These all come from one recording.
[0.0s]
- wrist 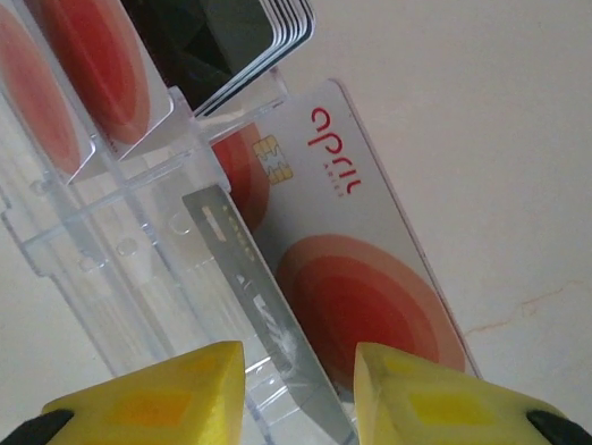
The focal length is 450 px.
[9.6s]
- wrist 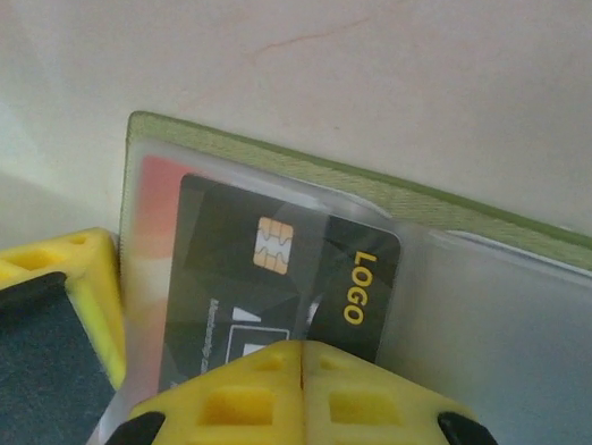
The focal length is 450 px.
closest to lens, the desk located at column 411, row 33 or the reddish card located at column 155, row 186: the desk
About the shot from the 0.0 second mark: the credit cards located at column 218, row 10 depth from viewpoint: 8.9 centimeters
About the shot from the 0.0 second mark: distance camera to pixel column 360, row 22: 19.6 centimeters
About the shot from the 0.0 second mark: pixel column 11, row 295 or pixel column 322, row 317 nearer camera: pixel column 322, row 317
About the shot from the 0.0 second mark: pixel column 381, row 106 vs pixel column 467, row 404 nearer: pixel column 467, row 404
